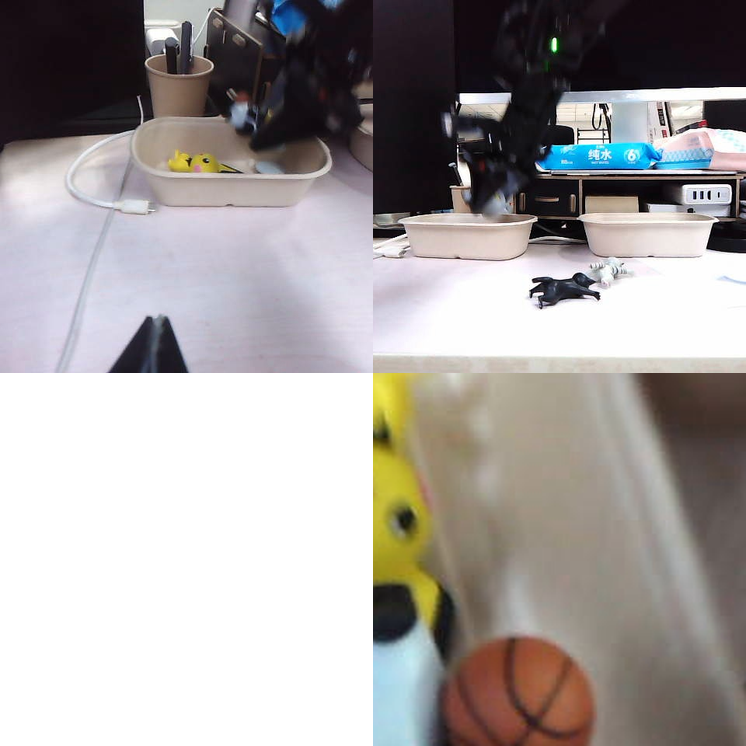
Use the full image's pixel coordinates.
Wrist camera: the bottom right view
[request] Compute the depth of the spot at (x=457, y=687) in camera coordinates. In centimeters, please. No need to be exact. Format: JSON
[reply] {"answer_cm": 8}
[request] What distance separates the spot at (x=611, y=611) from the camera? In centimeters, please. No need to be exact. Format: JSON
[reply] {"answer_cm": 15}
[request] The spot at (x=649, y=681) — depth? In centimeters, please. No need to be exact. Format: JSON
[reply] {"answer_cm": 14}
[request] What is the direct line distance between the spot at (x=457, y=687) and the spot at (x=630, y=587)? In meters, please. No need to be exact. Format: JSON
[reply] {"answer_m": 0.06}
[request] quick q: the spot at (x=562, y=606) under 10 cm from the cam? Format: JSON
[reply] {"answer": false}
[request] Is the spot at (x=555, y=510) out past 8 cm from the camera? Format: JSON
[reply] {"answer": true}
